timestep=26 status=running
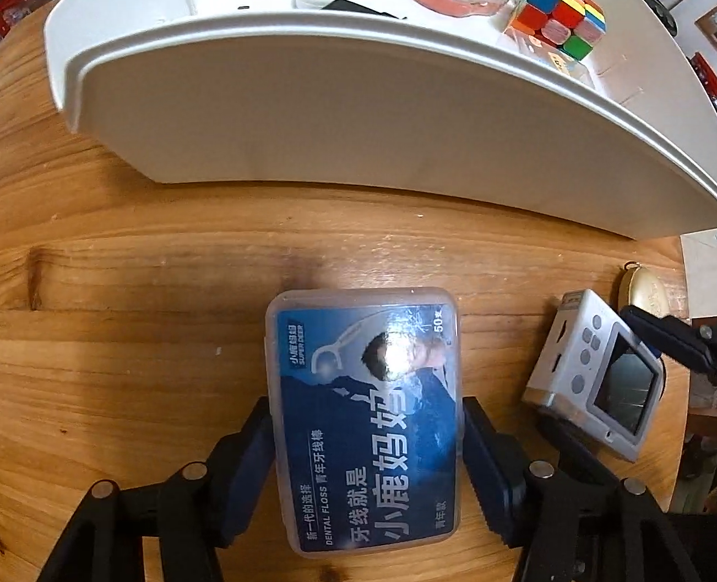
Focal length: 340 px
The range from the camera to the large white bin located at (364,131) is 0.087 metres.
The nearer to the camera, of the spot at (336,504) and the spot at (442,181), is the spot at (336,504).
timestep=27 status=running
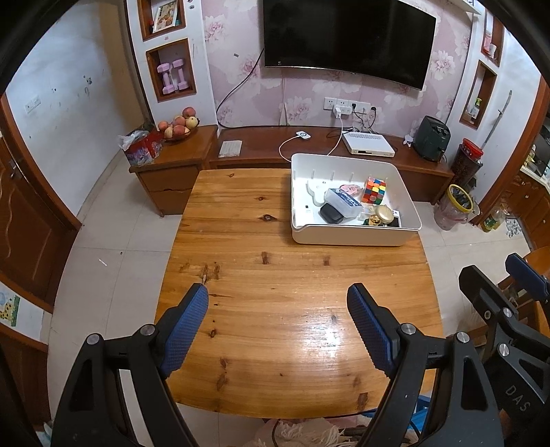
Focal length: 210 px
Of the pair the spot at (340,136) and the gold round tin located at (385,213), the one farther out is the spot at (340,136).
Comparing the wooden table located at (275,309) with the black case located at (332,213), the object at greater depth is the black case.
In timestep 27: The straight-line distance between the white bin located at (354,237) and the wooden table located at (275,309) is 0.224 metres.
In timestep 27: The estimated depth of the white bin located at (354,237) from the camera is 0.435 metres.
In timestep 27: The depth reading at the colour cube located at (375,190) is 0.503 metres.
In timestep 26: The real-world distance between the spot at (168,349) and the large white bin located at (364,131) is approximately 0.102 metres.
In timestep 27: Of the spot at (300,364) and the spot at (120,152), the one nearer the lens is the spot at (300,364).
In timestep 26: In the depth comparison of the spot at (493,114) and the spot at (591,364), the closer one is the spot at (493,114).
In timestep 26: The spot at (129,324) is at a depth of 0.111 metres.
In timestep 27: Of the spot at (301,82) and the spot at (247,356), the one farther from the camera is the spot at (301,82).
